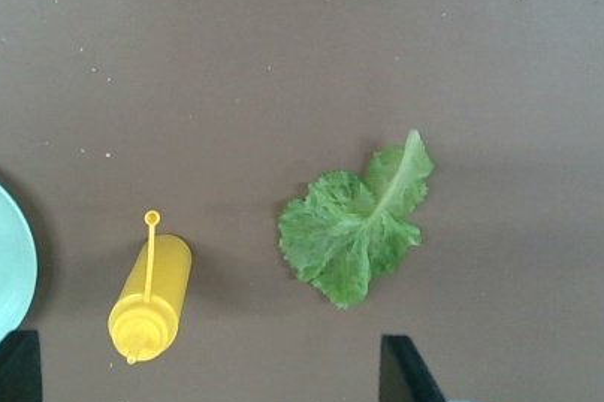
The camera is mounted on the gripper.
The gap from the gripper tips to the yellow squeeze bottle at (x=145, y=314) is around 0.238 metres.
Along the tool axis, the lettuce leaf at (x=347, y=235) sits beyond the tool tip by 0.350 metres.
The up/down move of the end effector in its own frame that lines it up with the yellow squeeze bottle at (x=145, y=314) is 0.084 metres down.
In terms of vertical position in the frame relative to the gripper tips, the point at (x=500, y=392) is further down.
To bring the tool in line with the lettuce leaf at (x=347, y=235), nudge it right.
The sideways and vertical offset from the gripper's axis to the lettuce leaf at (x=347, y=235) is 0.099 metres right and 0.070 metres down.
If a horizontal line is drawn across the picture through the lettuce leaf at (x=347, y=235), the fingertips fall below it.
